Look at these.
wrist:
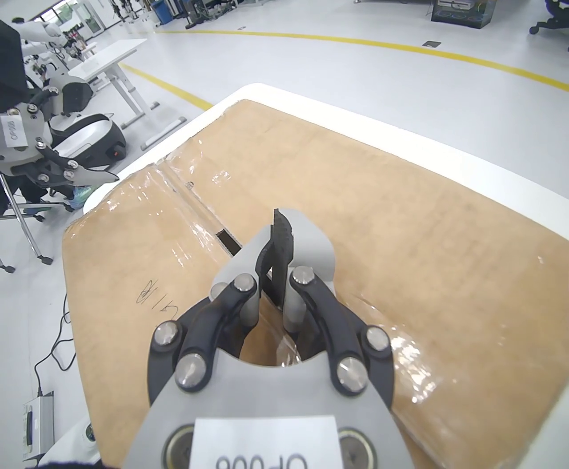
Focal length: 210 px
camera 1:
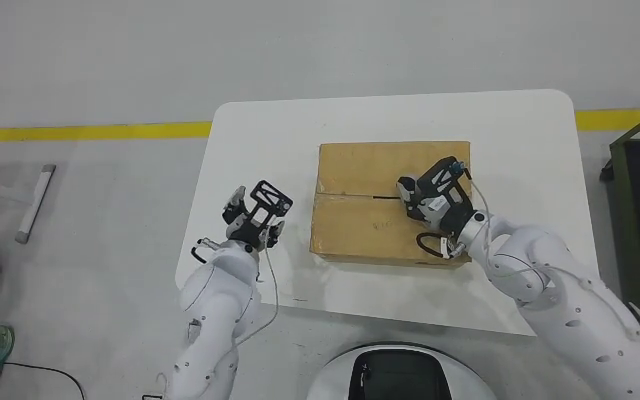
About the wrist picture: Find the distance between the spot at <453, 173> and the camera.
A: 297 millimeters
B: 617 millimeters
A
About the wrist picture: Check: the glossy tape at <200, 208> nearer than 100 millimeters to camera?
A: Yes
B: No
B
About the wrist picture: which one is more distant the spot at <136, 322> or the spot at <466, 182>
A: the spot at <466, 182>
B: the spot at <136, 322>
A
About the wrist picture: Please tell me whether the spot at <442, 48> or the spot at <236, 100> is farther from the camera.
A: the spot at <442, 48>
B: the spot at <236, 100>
A
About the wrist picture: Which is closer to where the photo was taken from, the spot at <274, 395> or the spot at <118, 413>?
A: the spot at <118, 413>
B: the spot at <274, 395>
B
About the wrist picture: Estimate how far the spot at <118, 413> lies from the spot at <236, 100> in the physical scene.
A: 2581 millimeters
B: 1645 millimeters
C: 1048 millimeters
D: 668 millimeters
D
